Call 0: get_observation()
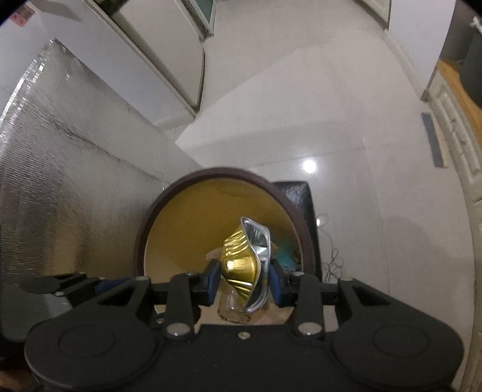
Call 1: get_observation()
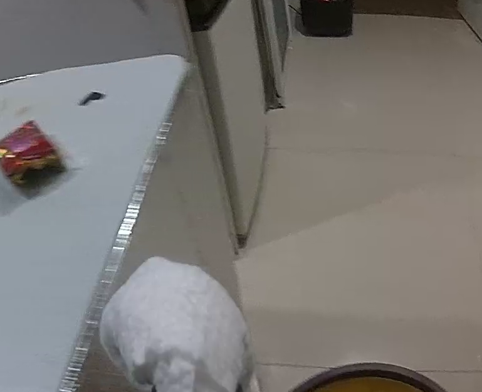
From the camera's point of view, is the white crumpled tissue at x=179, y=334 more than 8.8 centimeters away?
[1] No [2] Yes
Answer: [2]
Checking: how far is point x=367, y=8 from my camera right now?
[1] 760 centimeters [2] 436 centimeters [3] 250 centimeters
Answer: [3]
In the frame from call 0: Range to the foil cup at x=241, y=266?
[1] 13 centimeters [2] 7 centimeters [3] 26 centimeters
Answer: [1]
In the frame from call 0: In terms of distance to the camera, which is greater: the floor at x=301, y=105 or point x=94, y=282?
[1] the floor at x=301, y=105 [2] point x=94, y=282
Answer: [1]
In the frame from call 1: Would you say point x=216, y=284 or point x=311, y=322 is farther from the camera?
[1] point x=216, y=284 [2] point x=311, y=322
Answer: [2]
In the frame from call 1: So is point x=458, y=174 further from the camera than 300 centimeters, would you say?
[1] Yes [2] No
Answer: [2]
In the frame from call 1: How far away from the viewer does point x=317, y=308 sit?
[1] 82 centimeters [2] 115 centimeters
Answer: [2]
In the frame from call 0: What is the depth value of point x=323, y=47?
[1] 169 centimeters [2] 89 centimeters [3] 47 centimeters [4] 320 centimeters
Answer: [2]
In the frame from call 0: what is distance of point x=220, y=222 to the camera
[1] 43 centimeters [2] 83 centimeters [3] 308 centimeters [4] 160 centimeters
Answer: [1]
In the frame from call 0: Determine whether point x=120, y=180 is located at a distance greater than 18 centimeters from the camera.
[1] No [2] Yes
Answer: [2]
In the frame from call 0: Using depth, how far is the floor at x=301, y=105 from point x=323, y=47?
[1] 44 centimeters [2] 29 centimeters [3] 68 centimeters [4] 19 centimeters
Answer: [1]
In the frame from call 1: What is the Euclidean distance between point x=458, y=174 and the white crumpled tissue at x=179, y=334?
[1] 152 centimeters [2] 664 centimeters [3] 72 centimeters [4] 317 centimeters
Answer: [1]
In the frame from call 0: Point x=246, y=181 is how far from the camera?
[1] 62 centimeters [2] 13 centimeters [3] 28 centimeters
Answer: [3]
